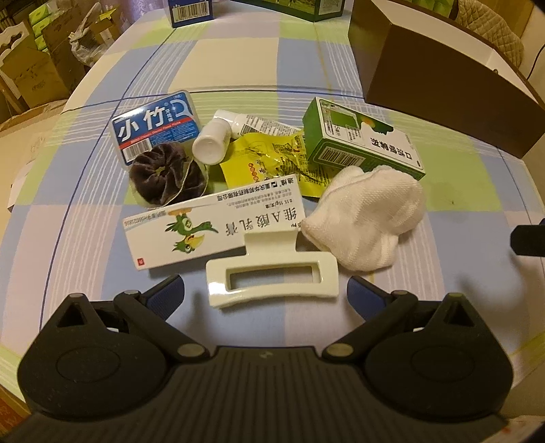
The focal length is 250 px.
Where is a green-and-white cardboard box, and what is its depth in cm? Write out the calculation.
Position in the image: (207, 225)
Edge pixels: (208, 194), (222, 251)
Apparent size = √((222 − 208)² + (251 − 194)²) = 59 px
True size ≈ 3.9 cm
Depth = focal length × true size / apparent size = 250 × 3.9 / 59 = 16.5 cm
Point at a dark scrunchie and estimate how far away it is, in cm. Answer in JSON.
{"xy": [156, 172], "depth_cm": 19.1}
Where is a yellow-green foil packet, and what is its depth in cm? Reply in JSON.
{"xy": [256, 157], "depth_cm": 21.0}
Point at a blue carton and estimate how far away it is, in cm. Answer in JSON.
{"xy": [182, 13], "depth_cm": 37.8}
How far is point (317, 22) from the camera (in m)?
0.428
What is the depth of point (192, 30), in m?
0.394
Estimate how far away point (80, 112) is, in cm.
28.3
